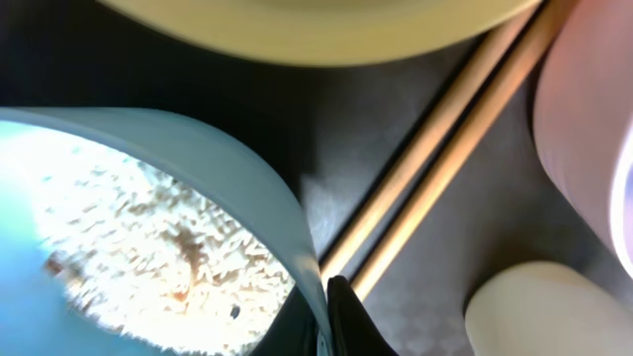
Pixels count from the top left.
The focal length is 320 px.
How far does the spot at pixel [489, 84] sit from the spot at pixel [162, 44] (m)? 0.104 m
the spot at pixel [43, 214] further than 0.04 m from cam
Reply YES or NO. YES
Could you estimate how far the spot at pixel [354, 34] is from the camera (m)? 0.084 m
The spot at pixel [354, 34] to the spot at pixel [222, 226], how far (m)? 0.073 m
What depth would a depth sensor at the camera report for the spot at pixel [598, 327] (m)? 0.108 m
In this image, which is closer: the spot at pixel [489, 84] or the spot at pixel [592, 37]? the spot at pixel [592, 37]
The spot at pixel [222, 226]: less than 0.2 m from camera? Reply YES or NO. YES
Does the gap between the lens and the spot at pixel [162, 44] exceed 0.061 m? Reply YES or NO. YES
